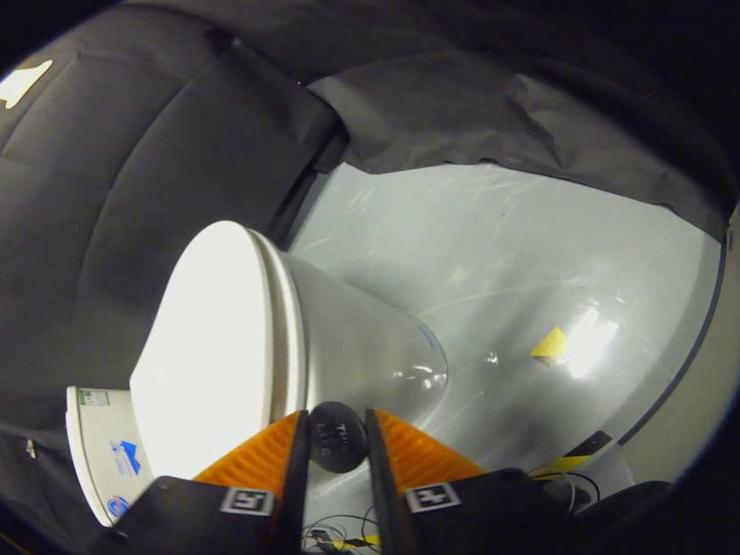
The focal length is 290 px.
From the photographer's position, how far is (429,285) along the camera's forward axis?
546 mm

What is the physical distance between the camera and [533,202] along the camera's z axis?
1.568 ft

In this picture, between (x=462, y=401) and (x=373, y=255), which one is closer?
(x=462, y=401)

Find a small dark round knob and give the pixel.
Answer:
(338, 437)

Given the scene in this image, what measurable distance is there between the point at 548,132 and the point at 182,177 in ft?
2.565

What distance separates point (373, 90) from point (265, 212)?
1.576 feet

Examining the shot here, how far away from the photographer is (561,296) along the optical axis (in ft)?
1.316

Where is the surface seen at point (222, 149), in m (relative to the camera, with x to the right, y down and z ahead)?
(-0.338, -0.362, 0.574)

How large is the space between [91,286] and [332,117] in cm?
86.0

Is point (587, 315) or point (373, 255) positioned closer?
point (587, 315)

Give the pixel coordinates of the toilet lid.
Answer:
(208,350)

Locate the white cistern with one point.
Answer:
(101, 453)

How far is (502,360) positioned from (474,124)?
1.817 feet

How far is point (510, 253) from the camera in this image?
478mm

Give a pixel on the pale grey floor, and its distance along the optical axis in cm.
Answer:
(515, 261), 46.7 cm

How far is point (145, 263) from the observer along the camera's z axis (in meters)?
0.561

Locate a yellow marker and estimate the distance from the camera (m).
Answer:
(549, 345), 0.382 m

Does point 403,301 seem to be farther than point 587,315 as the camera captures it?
Yes

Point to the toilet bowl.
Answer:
(364, 341)

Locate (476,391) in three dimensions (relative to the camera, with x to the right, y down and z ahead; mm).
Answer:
(180, 209, 422)

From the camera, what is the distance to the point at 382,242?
640 mm

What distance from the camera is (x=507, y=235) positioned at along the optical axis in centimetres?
49.1

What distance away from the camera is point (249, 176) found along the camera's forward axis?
667 mm
